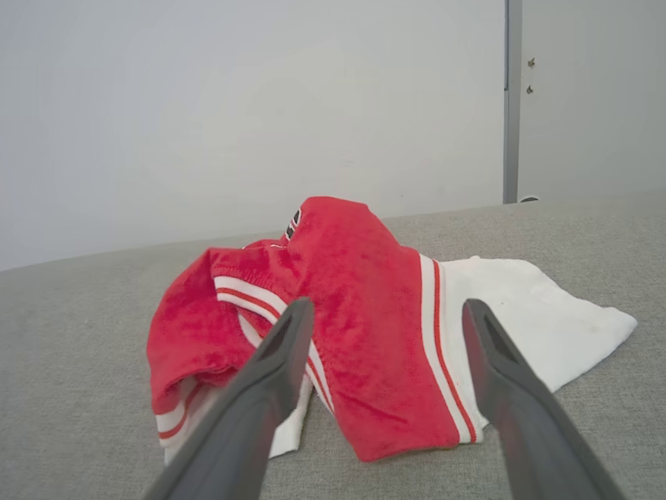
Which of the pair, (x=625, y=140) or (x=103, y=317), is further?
(x=625, y=140)

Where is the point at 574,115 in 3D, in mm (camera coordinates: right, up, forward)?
(377, 211, 540)

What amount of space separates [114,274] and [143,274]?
4.9 centimetres

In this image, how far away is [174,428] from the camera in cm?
20.8

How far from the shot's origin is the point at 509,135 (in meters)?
0.566

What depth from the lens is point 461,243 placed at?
33.9cm

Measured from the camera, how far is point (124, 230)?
0.714 m

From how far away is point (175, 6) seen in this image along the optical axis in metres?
0.514

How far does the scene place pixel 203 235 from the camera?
27.33 inches

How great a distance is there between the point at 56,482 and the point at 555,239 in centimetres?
39.4

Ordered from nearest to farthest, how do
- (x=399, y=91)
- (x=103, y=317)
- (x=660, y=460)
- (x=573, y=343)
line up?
(x=660, y=460), (x=573, y=343), (x=103, y=317), (x=399, y=91)

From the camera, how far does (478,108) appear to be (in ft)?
1.700

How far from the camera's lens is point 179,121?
595 mm

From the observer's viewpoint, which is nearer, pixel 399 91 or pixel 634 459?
pixel 634 459

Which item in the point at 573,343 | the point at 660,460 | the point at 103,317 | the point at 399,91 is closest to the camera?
the point at 660,460

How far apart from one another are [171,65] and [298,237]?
0.466 meters

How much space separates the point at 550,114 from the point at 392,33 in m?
0.278

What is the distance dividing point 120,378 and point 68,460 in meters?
0.060

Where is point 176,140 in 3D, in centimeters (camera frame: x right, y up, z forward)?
(-24.1, 16.9, 61.3)

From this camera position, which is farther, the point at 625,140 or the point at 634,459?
the point at 625,140

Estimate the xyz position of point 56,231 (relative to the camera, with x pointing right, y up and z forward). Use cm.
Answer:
(-49.9, 3.3, 73.7)

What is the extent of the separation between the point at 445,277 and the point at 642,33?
539mm

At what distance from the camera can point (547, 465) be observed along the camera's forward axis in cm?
5.9
